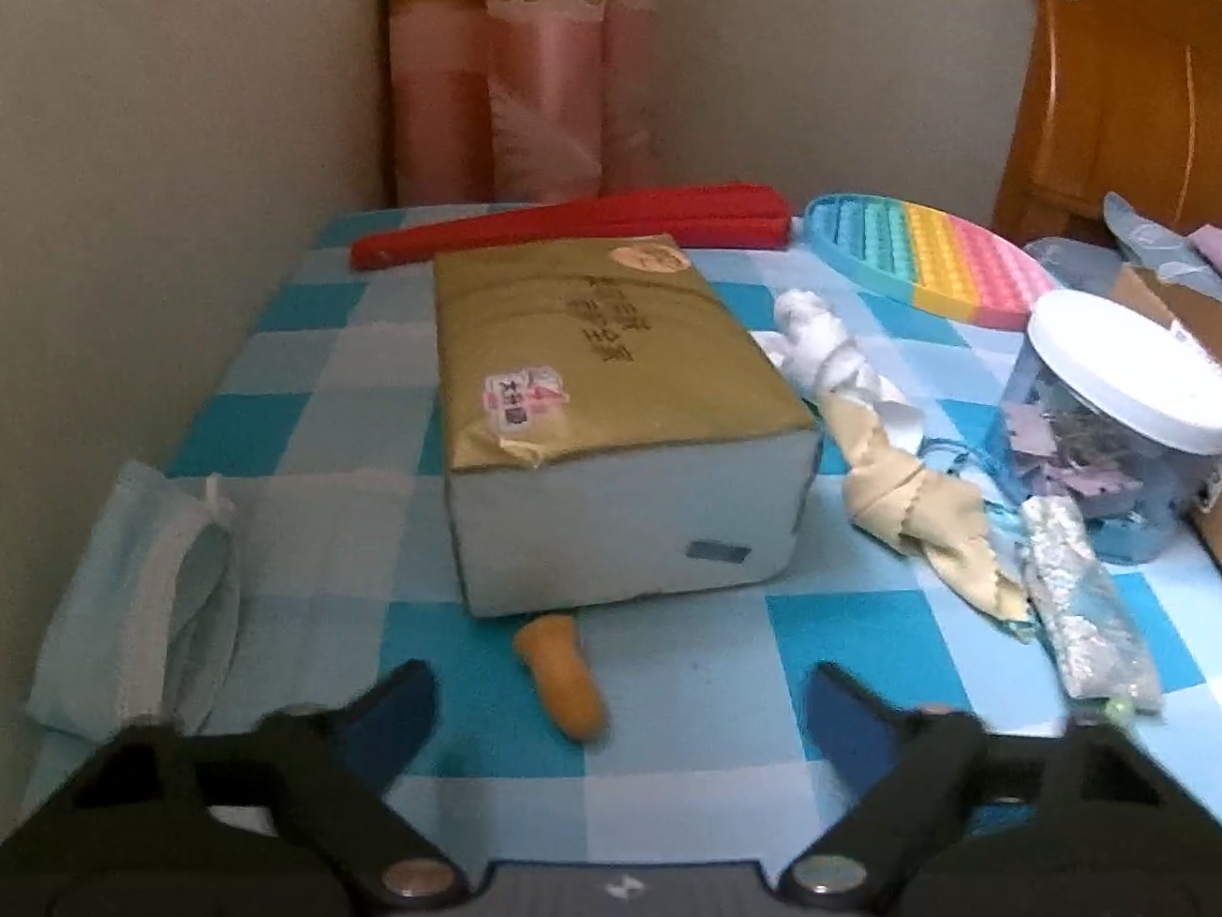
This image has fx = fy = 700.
How long is the orange foam earplug physically?
Answer: ~0.034 meters
For the log: distance between the gold tissue pack near (604, 412) and the blue face mask near (141, 599)?
Answer: ~0.130 meters
In the real world, how wide is the orange foam earplug?
Answer: ~0.014 meters
How wide should I open the fingers to get around the gold tissue pack?
Answer: ~0.089 meters
which one closer to camera, the rainbow pop mat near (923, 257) or the orange foam earplug?
Answer: The orange foam earplug
